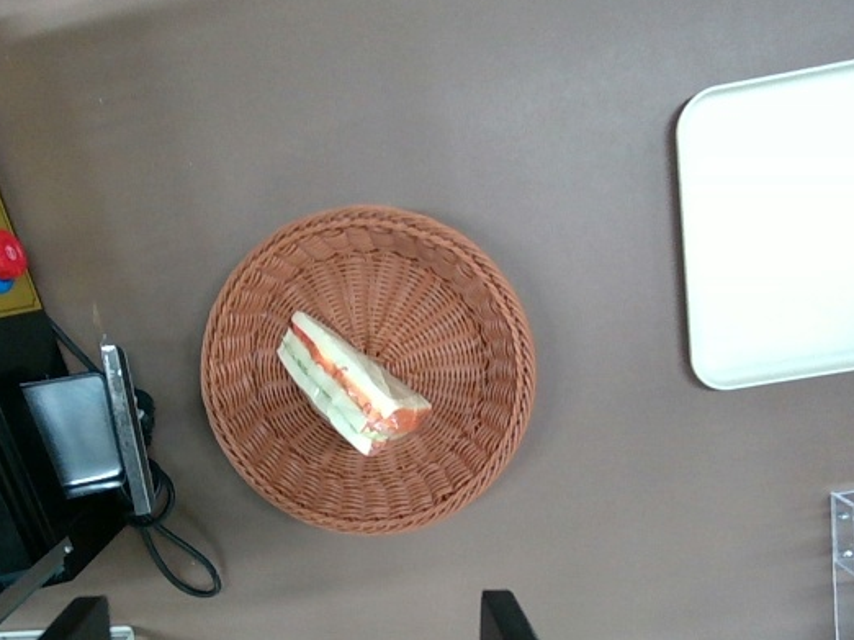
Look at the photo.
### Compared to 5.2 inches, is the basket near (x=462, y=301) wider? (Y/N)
Y

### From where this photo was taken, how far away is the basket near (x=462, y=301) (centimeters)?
58.1

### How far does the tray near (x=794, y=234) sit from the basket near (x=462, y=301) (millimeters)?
300

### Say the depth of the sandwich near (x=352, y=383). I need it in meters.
0.520

